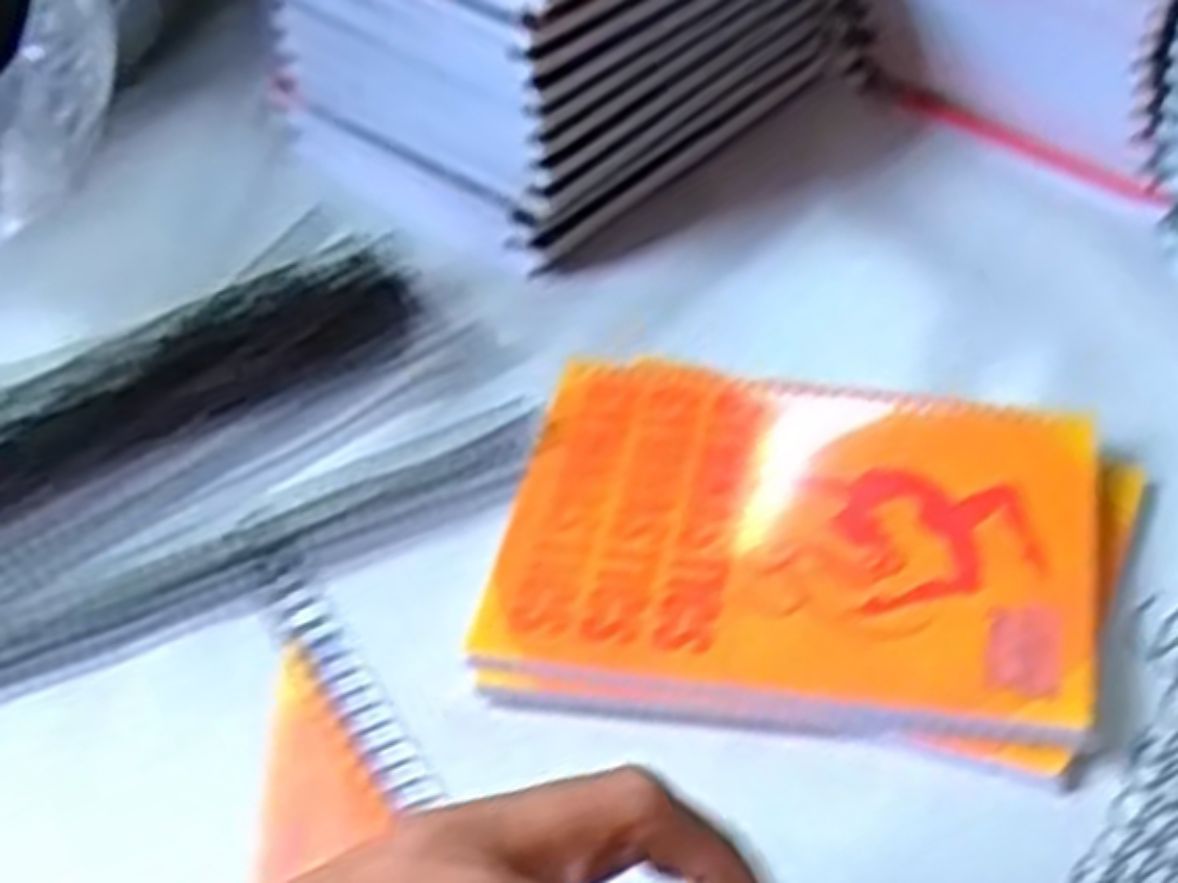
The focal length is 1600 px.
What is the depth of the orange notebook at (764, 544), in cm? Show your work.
Edges: (509, 509), (1109, 596)
True span ≈ 20.7 cm
Span in the image = √((1109 − 509)² + (596 − 509)²) = 606 px
Distance from the camera = focal length × true span ÷ span in the image = 1600 × 20.7 ÷ 606 = 54.7 cm
